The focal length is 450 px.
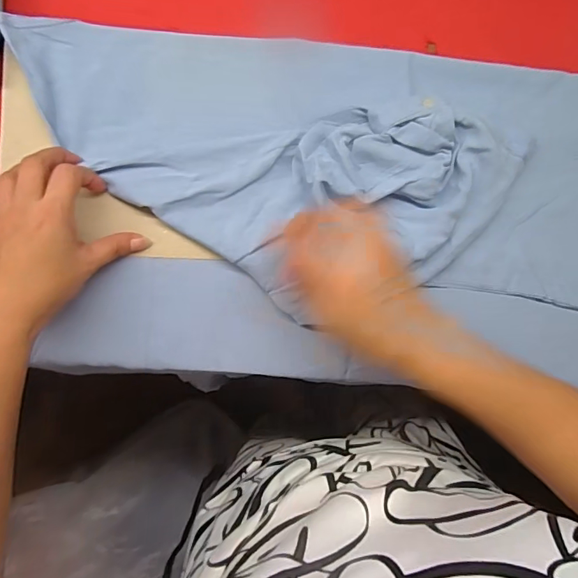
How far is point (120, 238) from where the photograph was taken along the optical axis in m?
0.38

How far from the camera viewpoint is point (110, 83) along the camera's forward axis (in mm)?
395

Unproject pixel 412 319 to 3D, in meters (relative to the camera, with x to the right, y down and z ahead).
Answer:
(0.087, 0.020, 0.309)

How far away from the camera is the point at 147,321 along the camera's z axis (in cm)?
40.0

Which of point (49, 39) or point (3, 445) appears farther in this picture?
point (49, 39)

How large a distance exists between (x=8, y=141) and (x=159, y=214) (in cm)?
15.1

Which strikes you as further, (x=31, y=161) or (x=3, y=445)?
(x=31, y=161)

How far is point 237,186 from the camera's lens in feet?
1.29

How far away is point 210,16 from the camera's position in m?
0.45

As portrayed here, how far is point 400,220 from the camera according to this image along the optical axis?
1.274 ft

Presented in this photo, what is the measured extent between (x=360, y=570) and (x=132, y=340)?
0.26 metres

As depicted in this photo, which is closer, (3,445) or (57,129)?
(3,445)

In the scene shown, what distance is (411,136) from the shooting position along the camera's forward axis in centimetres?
37.6

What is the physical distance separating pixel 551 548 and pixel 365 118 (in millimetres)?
335

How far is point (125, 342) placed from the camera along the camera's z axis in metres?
0.40

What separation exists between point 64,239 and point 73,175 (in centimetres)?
5.1

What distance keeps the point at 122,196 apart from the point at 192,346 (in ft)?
0.46

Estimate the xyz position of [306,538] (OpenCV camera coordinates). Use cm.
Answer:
(1.0, 12.9, 24.2)

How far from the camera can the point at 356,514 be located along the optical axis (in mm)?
260

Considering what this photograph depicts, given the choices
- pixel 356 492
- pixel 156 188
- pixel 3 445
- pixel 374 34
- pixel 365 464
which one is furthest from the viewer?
pixel 374 34

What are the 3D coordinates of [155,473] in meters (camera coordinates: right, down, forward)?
(-0.268, 0.373, 0.965)

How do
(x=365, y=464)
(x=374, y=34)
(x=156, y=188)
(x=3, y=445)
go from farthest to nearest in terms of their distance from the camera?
(x=374, y=34) → (x=156, y=188) → (x=365, y=464) → (x=3, y=445)

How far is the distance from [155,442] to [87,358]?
66.5 centimetres
